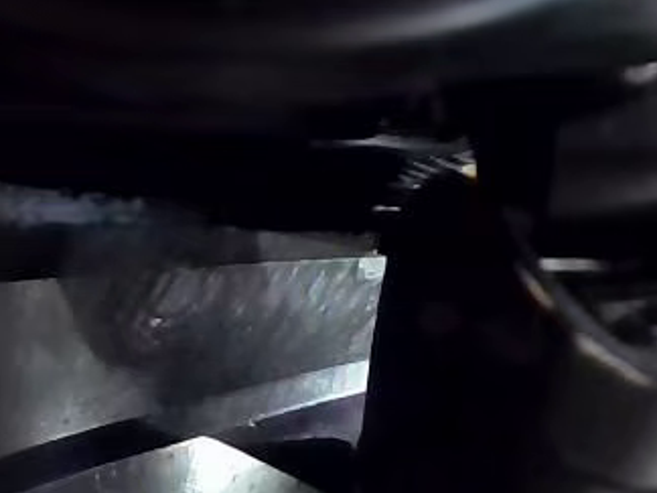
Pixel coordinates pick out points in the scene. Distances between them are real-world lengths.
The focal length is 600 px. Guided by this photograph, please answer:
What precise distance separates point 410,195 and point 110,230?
0.125ft

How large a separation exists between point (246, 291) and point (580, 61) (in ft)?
0.167

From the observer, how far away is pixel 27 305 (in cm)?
7.2

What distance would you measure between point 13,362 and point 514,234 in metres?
0.062

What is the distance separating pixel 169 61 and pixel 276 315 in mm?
51

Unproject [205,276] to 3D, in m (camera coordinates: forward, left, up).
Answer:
(0.085, 0.017, -0.004)

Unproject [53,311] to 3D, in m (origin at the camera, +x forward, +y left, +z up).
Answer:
(0.074, 0.036, -0.008)

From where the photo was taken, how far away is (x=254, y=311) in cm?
9.1

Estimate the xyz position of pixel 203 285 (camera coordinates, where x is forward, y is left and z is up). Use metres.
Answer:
(0.085, 0.018, -0.006)

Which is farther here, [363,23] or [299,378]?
[299,378]

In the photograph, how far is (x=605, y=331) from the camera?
0.176 feet

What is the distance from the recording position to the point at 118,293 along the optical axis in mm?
78

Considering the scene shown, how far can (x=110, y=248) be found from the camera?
0.249 feet

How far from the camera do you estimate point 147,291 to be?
3.15 inches

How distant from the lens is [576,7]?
0.175 feet

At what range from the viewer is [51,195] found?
0.234ft

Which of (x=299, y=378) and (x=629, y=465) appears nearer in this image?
(x=629, y=465)

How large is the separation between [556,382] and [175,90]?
4.1 centimetres

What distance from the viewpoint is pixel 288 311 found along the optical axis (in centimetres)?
9.4
